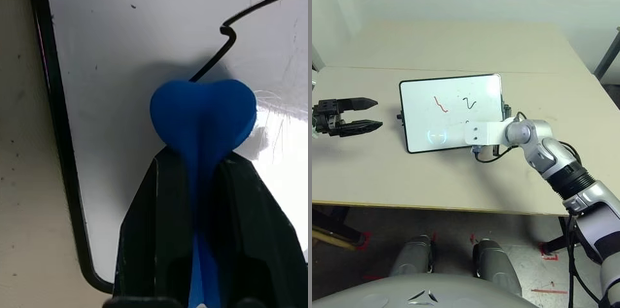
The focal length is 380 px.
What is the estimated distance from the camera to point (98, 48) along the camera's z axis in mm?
122

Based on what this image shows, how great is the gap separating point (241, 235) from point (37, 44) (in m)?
0.082

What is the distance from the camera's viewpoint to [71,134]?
12.9 centimetres

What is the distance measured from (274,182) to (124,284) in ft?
0.279

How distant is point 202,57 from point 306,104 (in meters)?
0.041

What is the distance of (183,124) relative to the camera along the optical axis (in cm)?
11.3

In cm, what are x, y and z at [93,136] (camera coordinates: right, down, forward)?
(-2.0, -0.6, 13.2)

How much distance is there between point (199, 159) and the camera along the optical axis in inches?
4.40

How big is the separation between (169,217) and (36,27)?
0.071 metres

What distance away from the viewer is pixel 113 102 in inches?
5.08

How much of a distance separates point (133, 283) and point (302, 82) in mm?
92

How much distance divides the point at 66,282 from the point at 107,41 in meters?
0.085

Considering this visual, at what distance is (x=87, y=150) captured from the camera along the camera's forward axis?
0.132 metres

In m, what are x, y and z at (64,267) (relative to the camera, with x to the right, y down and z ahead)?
(-0.031, 0.040, 0.137)

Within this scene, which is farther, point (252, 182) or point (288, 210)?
point (288, 210)

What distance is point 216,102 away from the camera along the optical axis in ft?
0.370

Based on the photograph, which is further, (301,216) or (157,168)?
(301,216)

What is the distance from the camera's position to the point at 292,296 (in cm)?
7.3

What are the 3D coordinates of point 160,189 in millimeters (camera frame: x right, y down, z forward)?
(2, 9, 97)

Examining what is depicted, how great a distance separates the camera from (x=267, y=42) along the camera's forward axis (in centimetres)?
12.4
